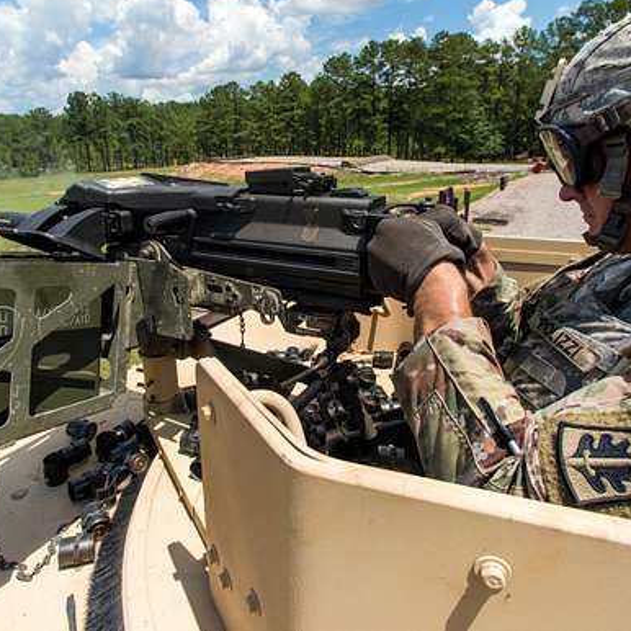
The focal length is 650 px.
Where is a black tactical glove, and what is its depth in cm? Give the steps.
Location: (407, 255)
Endpoints: (371, 275), (442, 234)
Apparent size = sqrt((442 - 371)^2 + (275 - 234)^2) = 82 px
Real size: about 10.2 cm
Depth = focal length * real size / apparent size = 650 * 10.2 / 82 = 80.9 cm
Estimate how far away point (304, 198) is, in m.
1.001
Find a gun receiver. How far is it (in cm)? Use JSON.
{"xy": [224, 229], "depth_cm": 108.2}
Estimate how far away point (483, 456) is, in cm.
55.9
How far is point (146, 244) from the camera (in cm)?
109.3
